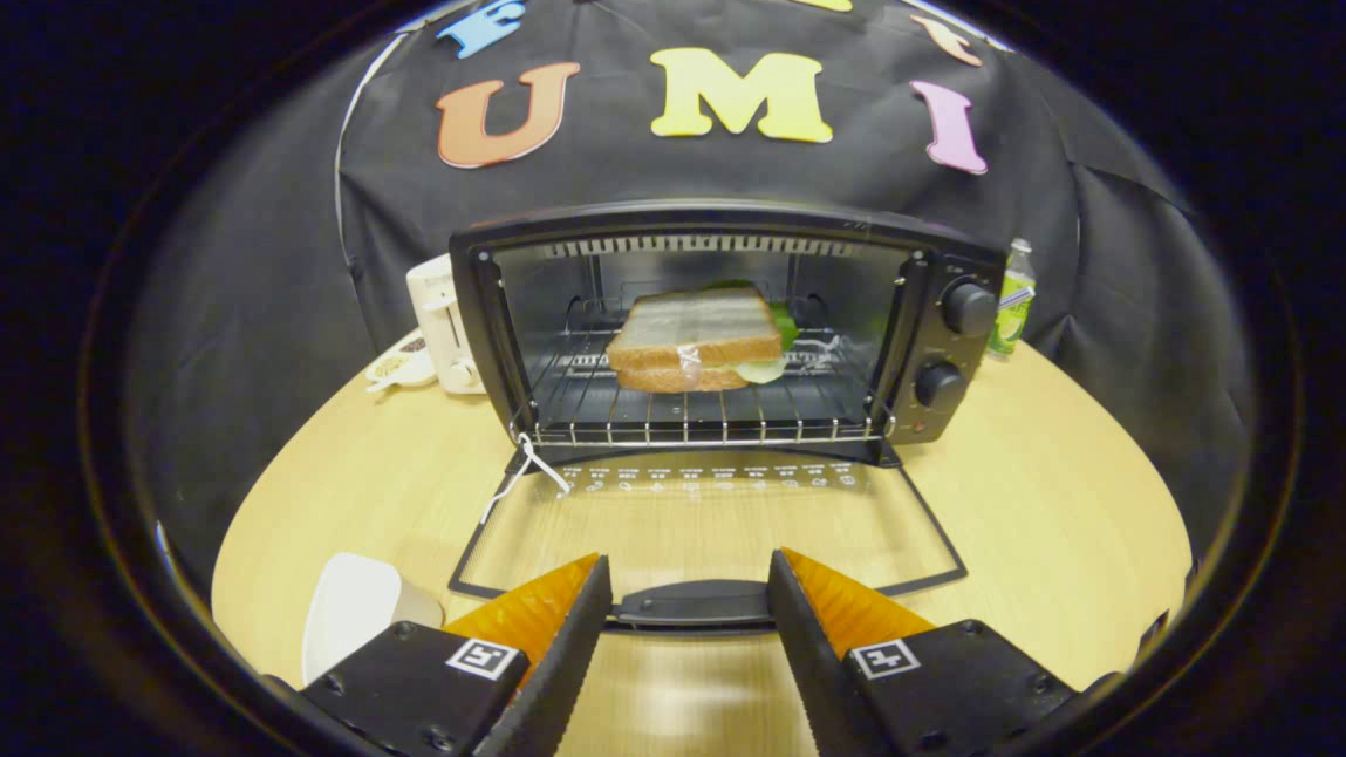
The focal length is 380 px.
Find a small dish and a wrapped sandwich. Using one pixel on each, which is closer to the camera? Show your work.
Small dish: pixel (400, 367), depth ≈ 39.3 cm
Wrapped sandwich: pixel (694, 339), depth ≈ 21.3 cm
Depths: 21.3 < 39.3
Closer: wrapped sandwich
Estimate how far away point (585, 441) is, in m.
0.23
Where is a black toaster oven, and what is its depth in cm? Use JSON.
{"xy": [930, 277], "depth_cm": 17.2}
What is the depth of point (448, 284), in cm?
25.9
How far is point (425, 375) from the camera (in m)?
0.38
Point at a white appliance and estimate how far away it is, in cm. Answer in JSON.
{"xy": [439, 325], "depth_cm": 28.1}
